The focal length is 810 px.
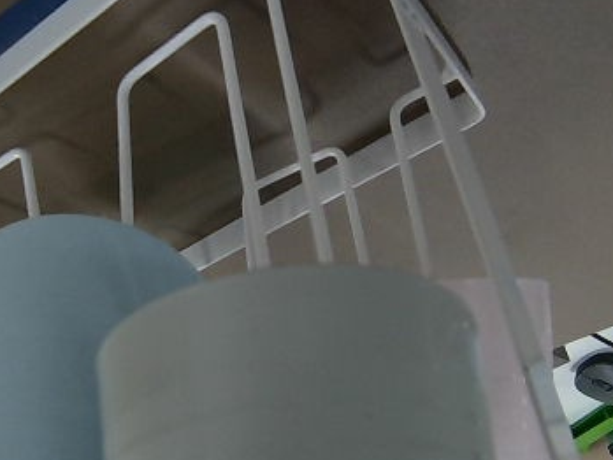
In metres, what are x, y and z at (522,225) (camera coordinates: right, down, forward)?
(0.102, -0.002, 0.396)

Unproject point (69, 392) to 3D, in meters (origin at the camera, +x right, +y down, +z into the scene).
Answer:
(-0.051, 0.035, 0.170)

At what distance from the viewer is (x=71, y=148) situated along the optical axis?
29.1cm

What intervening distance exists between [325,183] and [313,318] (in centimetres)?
23.1

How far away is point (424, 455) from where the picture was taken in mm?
100

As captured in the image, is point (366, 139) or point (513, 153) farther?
point (513, 153)

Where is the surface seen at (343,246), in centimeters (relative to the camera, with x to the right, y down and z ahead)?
(1.7, 0.8, 38.1)

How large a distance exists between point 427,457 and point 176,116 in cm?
21.0

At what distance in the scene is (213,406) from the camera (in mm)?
98

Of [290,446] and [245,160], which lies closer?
[290,446]

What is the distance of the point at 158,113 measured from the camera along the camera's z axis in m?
0.286

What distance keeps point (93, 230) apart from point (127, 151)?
4.8 centimetres

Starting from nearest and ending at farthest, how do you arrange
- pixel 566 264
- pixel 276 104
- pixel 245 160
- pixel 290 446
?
1. pixel 290 446
2. pixel 245 160
3. pixel 276 104
4. pixel 566 264

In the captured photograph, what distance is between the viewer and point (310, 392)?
9.7 centimetres

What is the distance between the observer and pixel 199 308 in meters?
0.104

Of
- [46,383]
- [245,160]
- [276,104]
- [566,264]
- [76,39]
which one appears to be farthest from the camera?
[566,264]

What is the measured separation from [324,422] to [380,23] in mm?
200

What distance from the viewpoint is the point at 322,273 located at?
104 millimetres

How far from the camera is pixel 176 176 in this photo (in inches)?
12.46

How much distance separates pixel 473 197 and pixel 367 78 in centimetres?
9.6

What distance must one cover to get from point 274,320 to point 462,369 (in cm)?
2.9

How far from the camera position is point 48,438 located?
0.161 meters

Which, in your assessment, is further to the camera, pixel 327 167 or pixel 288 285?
pixel 327 167
